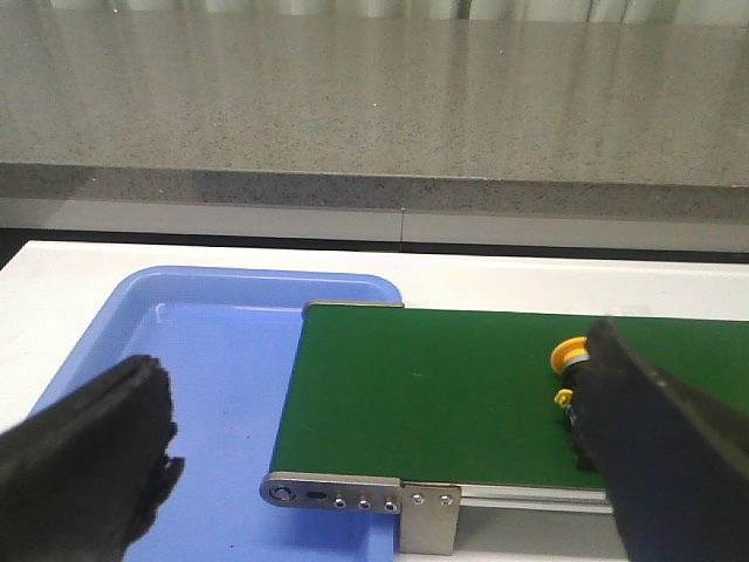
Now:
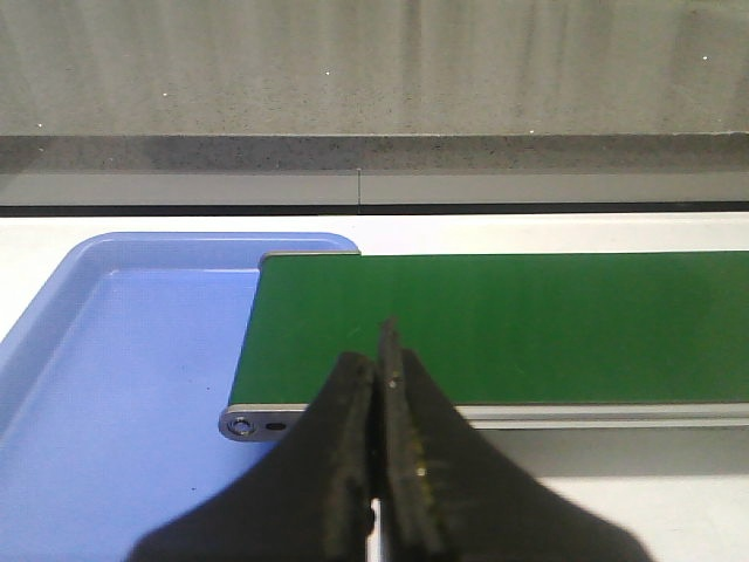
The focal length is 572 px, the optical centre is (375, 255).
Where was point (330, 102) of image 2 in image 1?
[377, 137]
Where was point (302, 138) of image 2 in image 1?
[348, 177]
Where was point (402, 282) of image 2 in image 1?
[446, 341]
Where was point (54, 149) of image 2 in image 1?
[107, 179]
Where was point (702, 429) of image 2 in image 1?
out of view
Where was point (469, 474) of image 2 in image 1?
on the gripper
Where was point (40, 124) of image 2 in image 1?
[94, 153]
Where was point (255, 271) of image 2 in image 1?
[299, 313]
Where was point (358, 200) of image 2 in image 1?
[400, 238]
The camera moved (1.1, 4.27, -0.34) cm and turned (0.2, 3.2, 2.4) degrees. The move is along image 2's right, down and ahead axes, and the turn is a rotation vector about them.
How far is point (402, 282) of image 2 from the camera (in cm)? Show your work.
Same point in image 1: (446, 341)
Lens distortion: small
Corrected for the turn = (446, 341) rotated by (-0.2, -3.2, -2.4) degrees = (417, 340)
Shift in y = 340 − 282 = 58 px
Pixels from centre = 340 − 255 = 85 px
Depth = (focal length × move down − pixels from centre × move ahead) / shift = (572 × 4.27 − 85 × (-0.34)) / 58 = (2442.44 − (-28.9)) / 58 = 2471.34 / 58 = 42.6 cm
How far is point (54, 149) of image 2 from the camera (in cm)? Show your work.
Same point in image 1: (107, 179)
Lens distortion: small
Corrected for the turn = (107, 179) rotated by (-0.2, -3.2, -2.4) degrees = (64, 191)
Shift in y = 191 − 149 = 42 px
Pixels from centre = 191 − 255 = -64 px
Depth = (focal length × move down − pixels from centre × move ahead) / shift = (572 × 4.27 − (-64) × (-0.34)) / 42 = (2442.44 − 21.76) / 42 = 2420.68 / 42 = 57.6 cm
